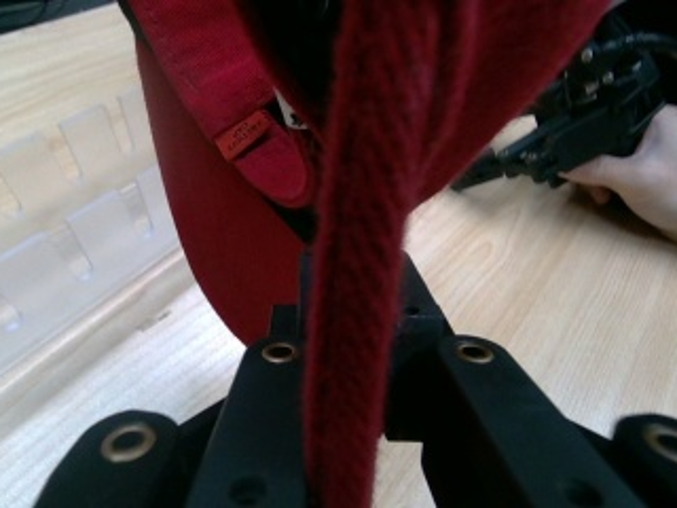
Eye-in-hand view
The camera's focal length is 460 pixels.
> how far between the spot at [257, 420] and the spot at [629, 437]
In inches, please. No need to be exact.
approx. 2in
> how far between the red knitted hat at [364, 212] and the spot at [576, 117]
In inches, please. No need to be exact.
approx. 15in
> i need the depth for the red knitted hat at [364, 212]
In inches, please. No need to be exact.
approx. 2in
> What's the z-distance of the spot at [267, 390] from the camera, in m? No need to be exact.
approx. 0.07m
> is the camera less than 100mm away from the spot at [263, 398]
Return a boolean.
true
